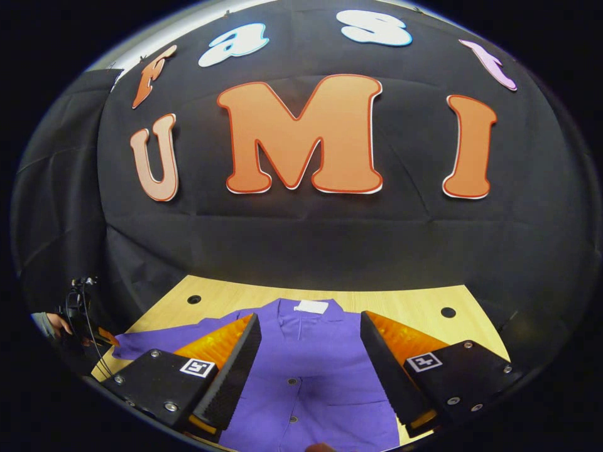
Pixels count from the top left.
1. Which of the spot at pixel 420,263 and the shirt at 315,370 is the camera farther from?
The spot at pixel 420,263.
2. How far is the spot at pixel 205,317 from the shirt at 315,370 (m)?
Roughly 0.367 meters.
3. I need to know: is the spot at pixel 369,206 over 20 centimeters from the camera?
Yes.
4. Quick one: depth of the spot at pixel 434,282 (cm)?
Roughly 55.8 centimeters.
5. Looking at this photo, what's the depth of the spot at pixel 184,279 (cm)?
Roughly 72.6 centimeters.
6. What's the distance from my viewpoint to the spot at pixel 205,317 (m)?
Roughly 0.503 meters.
